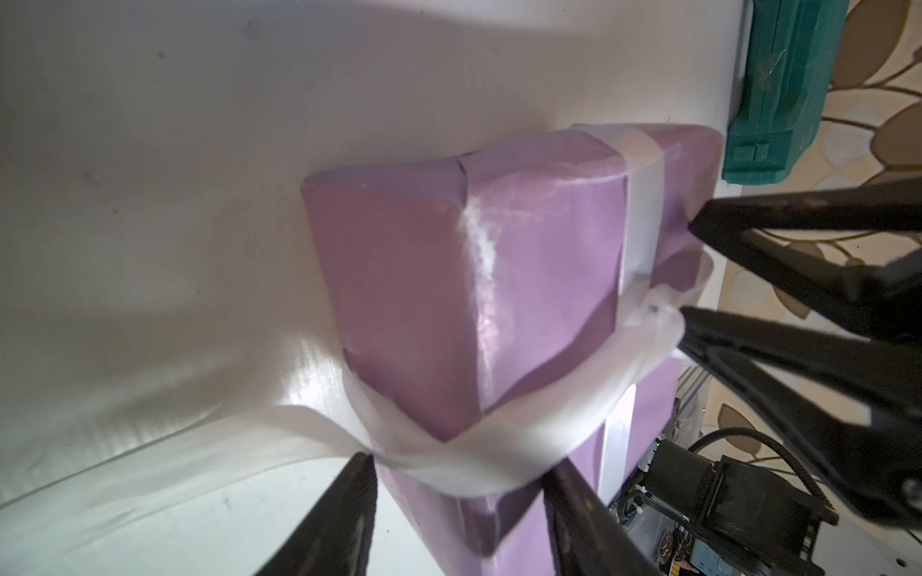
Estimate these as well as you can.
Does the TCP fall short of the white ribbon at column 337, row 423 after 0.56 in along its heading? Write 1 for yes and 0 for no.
1
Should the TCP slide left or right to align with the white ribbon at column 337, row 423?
left
